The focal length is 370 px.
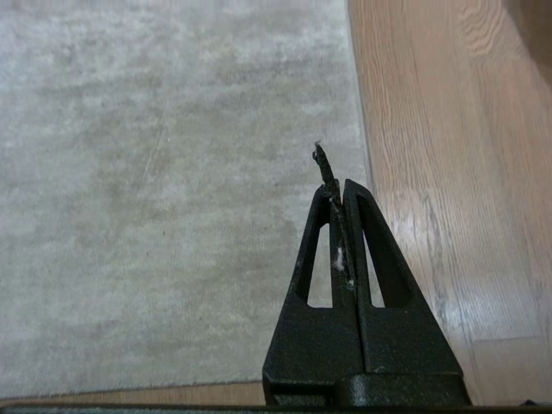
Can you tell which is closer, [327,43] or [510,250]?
[510,250]

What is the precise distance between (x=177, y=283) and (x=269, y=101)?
17.12 inches

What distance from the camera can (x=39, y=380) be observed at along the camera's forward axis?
0.708 metres

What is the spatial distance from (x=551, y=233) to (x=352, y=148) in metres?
0.421

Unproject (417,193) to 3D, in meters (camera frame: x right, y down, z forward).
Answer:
(0.284, -0.028, 0.733)

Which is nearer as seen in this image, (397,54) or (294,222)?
(294,222)

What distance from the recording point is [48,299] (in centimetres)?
75.8

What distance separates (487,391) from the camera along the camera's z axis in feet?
1.953

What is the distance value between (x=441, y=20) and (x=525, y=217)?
0.518m

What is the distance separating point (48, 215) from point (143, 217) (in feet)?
0.669

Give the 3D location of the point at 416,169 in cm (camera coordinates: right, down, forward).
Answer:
(28.9, -7.9, 75.1)

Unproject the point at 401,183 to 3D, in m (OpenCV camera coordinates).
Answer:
(0.256, -0.049, 0.745)

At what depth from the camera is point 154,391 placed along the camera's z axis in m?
0.672

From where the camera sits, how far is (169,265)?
2.430ft

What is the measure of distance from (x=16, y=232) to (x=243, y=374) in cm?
55.2

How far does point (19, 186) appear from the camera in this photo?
0.844 meters

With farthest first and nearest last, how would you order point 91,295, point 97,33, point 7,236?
point 97,33 > point 7,236 > point 91,295

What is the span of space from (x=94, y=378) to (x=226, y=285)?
282mm

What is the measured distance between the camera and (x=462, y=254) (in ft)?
2.224

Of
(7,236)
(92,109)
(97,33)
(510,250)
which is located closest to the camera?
(510,250)

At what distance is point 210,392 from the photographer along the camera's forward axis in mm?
658

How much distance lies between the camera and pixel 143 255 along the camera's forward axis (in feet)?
2.482
